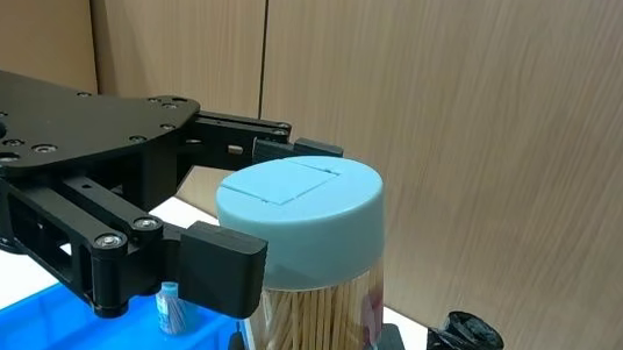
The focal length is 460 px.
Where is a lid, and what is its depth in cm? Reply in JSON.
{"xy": [315, 207], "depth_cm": 10.9}
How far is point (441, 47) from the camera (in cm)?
48.7
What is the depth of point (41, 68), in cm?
77.9
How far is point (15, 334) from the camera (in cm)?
45.6
